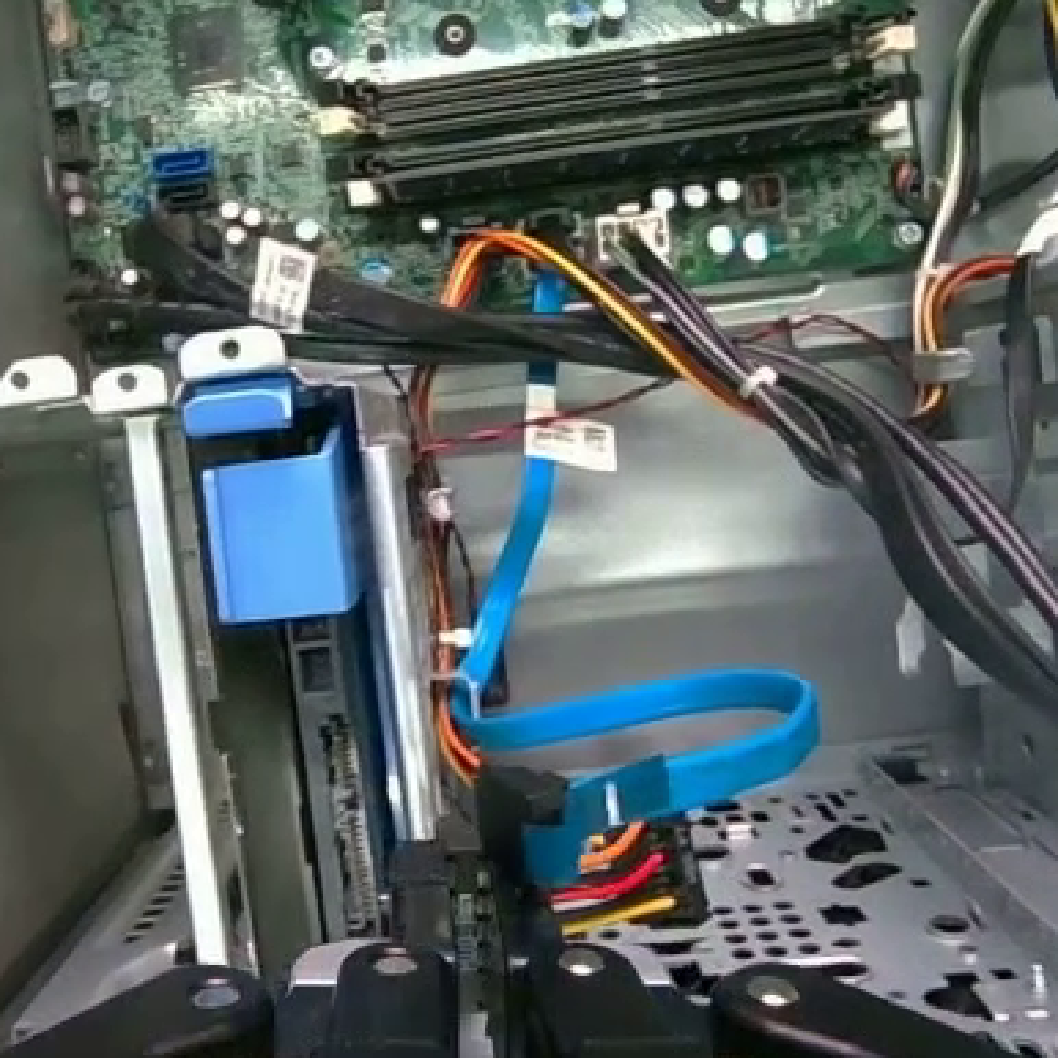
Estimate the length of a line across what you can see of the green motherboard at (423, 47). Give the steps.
Actual size ≈ 23.2 cm
Edge pixels: (47, 47), (875, 47)
Size in pixels = 875 - 47 = 828 px
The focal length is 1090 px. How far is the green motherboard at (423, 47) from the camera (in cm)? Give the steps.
Depth = focal length · actual size / size in pixels = 1090 · 23.2 / 828 = 30.5 cm
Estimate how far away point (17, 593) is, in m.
0.26
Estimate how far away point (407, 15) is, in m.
0.31
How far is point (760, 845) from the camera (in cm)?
28.7
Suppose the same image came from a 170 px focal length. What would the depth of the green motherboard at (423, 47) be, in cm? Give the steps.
Depth = focal length · actual size / size in pixels = 170 · 23.2 / 828 = 4.8 cm
